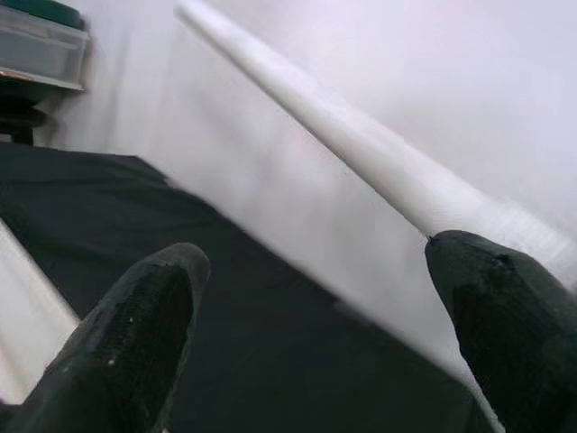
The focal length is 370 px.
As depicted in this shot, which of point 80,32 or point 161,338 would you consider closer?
point 161,338

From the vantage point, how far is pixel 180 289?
0.078 m

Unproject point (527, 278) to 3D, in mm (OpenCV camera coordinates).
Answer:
(43, 12, 68)

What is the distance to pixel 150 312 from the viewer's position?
0.066 m

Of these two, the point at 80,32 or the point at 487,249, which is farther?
the point at 80,32

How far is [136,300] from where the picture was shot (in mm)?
67

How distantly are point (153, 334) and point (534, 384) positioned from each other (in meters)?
0.065

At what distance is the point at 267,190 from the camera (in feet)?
2.468

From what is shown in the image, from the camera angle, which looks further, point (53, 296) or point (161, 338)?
point (53, 296)

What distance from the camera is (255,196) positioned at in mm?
767

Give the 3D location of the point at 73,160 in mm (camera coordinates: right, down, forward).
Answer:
(-476, -120, 805)

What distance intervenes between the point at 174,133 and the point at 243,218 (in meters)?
0.270

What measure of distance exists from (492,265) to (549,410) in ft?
0.085

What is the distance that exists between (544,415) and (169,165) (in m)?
0.886

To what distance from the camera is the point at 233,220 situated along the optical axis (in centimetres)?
79.6

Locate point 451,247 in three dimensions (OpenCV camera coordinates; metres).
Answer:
(0.038, 0.008, 0.089)

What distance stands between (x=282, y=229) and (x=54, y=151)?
53.7 centimetres

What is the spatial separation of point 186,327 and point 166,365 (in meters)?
0.011

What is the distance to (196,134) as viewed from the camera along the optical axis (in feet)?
2.717

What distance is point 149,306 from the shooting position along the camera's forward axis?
2.64 inches

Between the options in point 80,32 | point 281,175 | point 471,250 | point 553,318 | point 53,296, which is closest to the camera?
point 553,318

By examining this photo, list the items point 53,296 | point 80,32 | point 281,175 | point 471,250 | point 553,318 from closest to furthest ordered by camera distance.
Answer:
point 553,318 → point 471,250 → point 53,296 → point 281,175 → point 80,32

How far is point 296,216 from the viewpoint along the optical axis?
2.360ft
